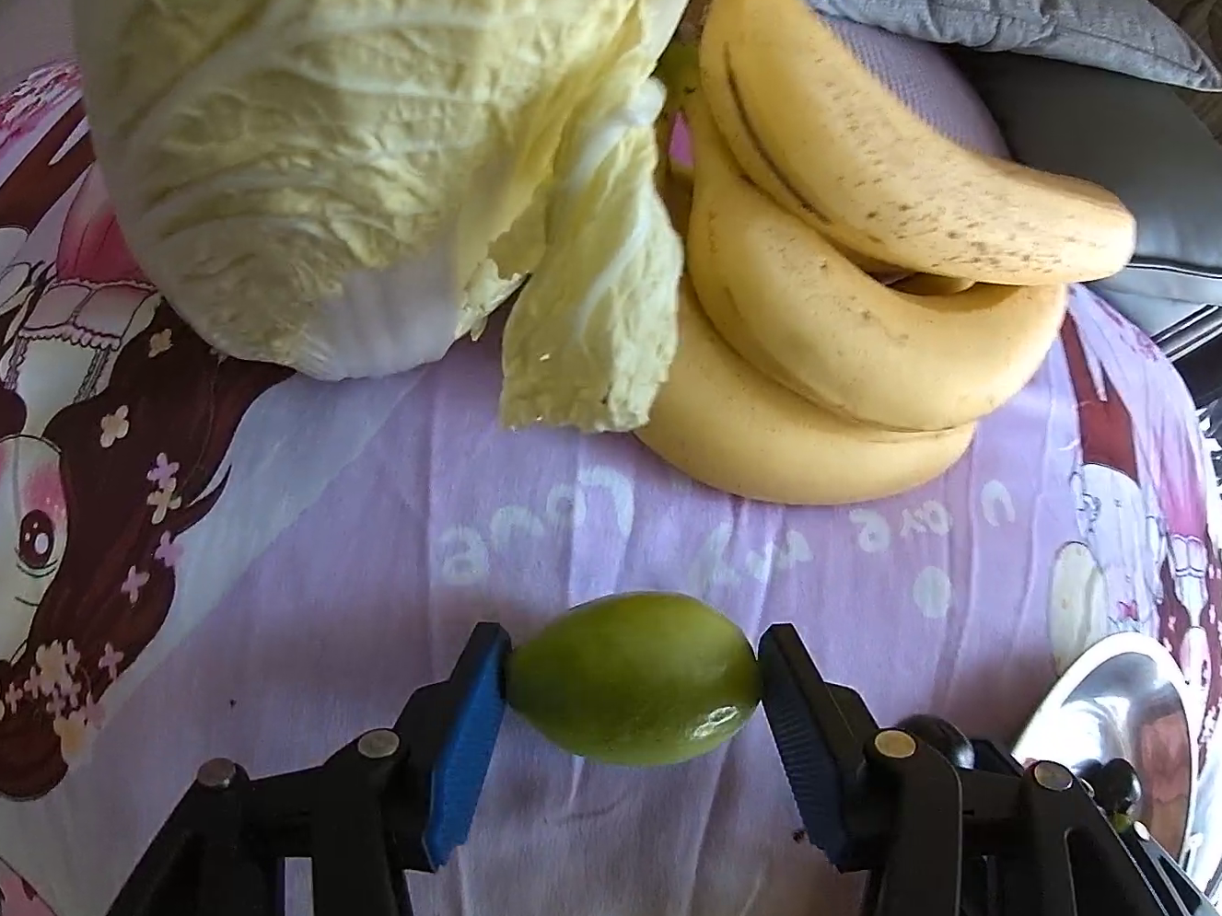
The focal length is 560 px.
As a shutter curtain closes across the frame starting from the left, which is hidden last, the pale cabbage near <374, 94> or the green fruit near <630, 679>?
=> The green fruit.
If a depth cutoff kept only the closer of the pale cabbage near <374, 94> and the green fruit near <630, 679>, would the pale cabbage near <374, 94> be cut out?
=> No.
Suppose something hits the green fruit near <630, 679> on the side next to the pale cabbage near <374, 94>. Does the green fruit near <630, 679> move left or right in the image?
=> Right.
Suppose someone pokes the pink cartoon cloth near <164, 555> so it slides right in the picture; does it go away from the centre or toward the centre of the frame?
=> Toward the centre.
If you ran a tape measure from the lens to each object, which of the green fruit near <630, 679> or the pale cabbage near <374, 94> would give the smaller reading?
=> The pale cabbage.
